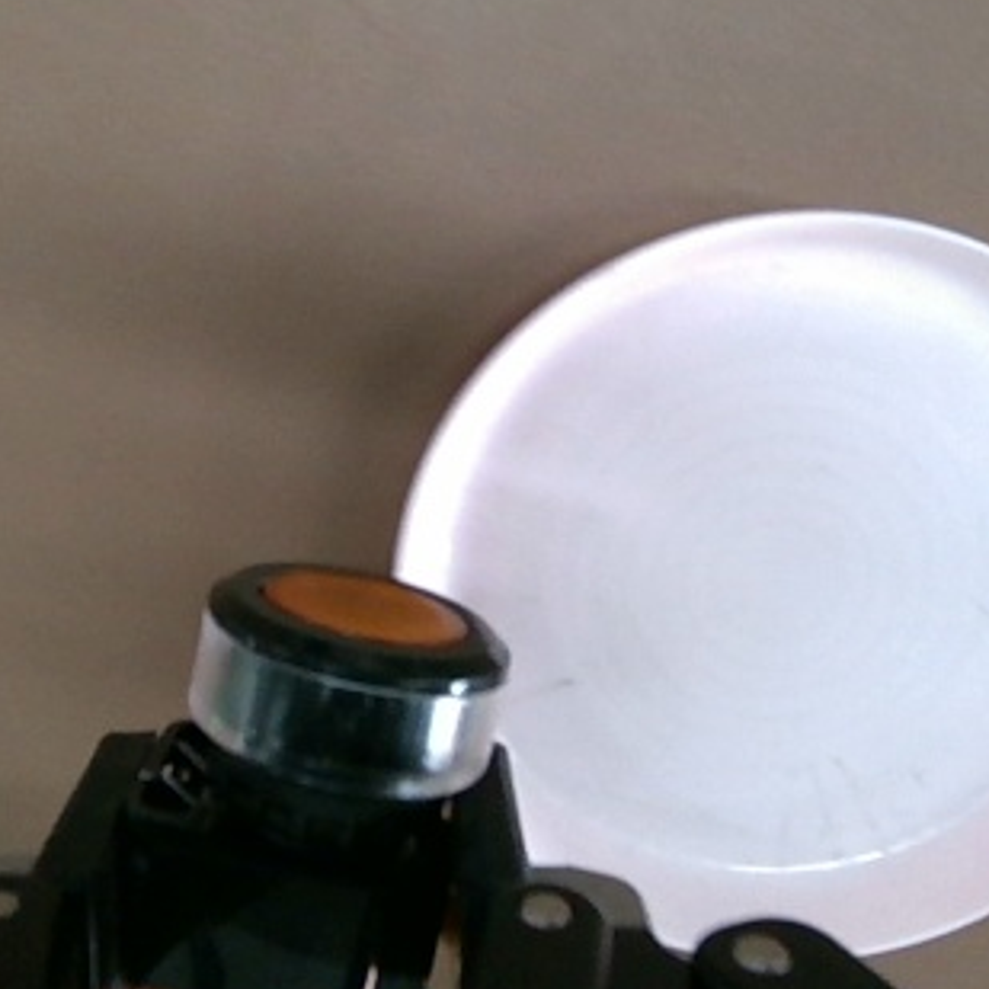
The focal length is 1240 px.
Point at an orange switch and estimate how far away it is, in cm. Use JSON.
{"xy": [344, 692], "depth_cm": 12.8}
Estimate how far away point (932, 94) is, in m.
0.282
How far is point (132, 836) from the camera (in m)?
0.137
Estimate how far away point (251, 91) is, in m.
0.292
